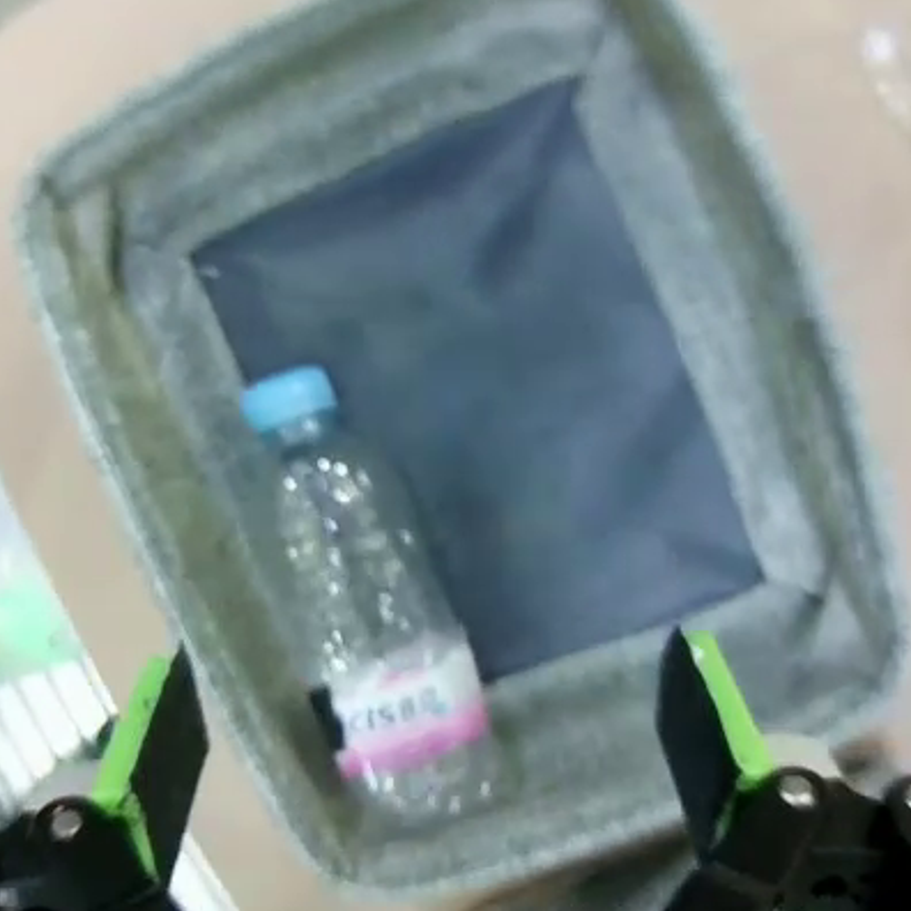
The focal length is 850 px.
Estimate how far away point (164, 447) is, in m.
0.304
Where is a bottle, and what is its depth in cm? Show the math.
Location: (383, 640)
Opposite edges: (288, 370), (440, 814)
Apparent size = √((440 - 288)² + (814 - 370)²) = 469 px
Actual size ≈ 16.8 cm
Distance from the camera = focal length × actual size / apparent size = 850 × 16.8 / 469 = 30.4 cm
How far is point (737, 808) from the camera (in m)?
0.094
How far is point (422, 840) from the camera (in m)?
0.286
